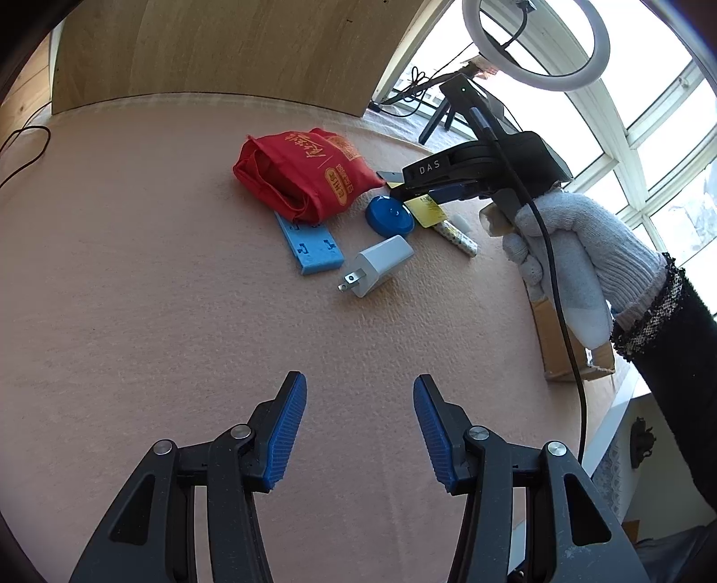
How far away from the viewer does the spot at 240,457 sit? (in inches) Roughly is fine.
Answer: 3 inches.
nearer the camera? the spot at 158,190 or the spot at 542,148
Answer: The spot at 542,148.
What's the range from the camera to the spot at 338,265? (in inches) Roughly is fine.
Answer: 8 inches.
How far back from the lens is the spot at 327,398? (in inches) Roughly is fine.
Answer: 7 inches.
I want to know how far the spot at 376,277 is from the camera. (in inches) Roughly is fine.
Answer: 7 inches.
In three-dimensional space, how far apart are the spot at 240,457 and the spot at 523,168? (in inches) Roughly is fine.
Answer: 9 inches.
